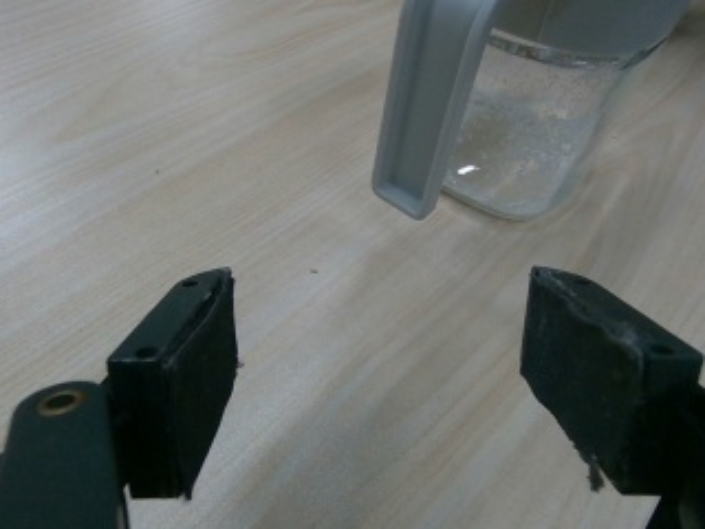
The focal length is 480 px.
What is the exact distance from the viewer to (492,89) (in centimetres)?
14.8

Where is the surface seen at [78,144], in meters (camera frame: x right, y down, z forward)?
(-0.116, -0.051, 0.199)

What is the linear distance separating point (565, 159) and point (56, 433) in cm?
16.4

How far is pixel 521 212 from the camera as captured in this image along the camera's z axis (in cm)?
18.5

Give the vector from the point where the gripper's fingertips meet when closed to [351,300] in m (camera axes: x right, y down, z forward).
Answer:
(-0.008, 0.005, 0.047)

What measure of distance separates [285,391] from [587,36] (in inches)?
4.99

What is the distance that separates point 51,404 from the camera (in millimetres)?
64

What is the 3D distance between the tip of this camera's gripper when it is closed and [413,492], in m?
0.054

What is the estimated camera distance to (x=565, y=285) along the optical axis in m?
0.088

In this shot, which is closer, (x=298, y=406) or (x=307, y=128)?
(x=298, y=406)

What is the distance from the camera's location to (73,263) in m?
0.162

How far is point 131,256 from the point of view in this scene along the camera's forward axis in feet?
0.542

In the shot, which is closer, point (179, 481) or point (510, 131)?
point (179, 481)

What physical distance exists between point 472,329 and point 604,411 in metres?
0.083

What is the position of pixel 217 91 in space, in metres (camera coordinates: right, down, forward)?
(-0.065, -0.083, 0.227)

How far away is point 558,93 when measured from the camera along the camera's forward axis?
0.463ft

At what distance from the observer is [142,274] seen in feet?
0.529

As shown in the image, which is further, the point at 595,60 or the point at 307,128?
the point at 307,128

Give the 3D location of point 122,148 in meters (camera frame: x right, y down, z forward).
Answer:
(-0.097, -0.049, 0.199)

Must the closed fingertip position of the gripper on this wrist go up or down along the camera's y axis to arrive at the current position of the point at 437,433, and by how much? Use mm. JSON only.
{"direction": "down", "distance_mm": 40}

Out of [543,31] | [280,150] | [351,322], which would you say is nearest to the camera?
[543,31]

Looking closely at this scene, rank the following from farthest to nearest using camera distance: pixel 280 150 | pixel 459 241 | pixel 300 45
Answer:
pixel 300 45, pixel 280 150, pixel 459 241

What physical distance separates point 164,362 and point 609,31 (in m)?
0.132

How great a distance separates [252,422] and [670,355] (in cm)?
10.4

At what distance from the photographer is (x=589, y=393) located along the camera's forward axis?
77 mm

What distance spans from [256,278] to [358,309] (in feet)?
0.119

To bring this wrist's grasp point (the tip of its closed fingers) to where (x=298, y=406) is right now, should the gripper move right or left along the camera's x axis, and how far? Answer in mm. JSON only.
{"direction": "left", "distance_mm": 23}
